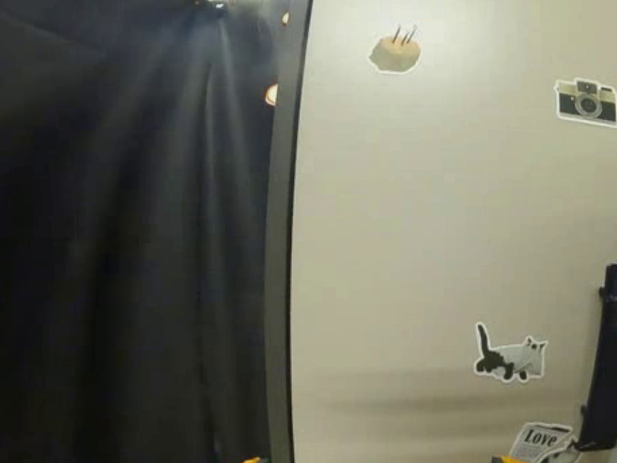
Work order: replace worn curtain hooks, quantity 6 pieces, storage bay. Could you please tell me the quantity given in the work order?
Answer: 6 pieces
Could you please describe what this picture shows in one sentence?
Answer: A pale panel decorated with several stickers stands beside a dark, draped curtain, with a black object at the right edge.
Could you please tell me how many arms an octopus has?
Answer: An octopus has eight arms.
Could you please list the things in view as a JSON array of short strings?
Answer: ["black curtain", "dark vertical frame edge", "pale panel", "cake sticker", "camera sticker", "cat sticker", "sticker with the word Love", "black object at the right edge", "yellow-orange tips at the bottom edge"]
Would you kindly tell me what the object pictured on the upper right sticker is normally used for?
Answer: Taking photographs
Who's farther from the camera here, the surface at 80,85 or the point @ 511,354? Answer in a sentence.
Answer: In this photo, of the surface at 80,85 and the point @ 511,354, the more distant one is the surface at 80,85.
